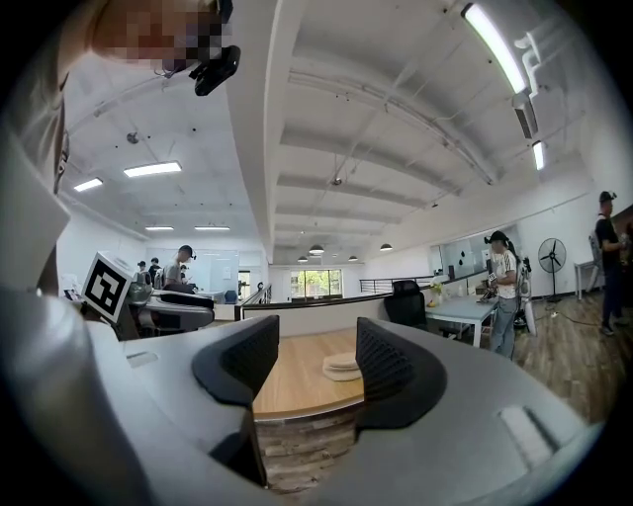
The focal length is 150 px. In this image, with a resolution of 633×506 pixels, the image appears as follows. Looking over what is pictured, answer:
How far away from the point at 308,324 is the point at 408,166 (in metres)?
4.048

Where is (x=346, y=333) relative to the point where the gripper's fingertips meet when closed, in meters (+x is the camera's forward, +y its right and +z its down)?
(1.044, 0.277, 0.678)

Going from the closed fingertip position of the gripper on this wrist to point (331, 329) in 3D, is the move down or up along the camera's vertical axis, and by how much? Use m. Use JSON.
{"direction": "down", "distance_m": 0.689}

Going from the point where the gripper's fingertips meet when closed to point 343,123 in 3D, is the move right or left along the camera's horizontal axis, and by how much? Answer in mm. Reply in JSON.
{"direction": "right", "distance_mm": 500}

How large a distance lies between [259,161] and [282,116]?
1.613 metres

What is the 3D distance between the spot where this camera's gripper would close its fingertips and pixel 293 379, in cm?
74.5

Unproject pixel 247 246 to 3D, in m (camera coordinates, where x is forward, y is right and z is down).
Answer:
(5.559, -2.631, -0.042)

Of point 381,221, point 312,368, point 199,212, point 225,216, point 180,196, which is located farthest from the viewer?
point 381,221

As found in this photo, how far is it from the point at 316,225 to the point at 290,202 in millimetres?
1826

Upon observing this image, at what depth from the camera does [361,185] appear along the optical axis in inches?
161.06

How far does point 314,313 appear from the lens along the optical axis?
1242 mm

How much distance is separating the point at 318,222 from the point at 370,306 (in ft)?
16.589

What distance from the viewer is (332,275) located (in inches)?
242.67

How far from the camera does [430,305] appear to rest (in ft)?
5.124

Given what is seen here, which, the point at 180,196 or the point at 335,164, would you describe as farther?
the point at 180,196

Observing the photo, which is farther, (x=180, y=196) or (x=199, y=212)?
(x=199, y=212)

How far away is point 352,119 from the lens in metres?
1.995

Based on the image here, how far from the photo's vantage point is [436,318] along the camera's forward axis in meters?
1.267

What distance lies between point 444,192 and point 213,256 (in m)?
8.576

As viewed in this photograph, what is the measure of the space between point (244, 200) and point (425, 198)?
20.820 feet

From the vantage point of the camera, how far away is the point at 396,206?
5.182 m

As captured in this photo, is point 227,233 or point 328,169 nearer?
point 328,169

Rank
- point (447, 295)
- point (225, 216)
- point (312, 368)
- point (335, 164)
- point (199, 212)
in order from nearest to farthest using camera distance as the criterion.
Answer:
point (312, 368)
point (447, 295)
point (335, 164)
point (199, 212)
point (225, 216)

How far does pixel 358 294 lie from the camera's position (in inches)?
243.22

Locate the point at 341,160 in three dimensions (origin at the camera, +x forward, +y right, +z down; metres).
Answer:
(3.025, 0.597, -1.943)

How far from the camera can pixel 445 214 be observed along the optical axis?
445.7 cm

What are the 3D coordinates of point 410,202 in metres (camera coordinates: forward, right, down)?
(4.836, 3.547, -1.685)
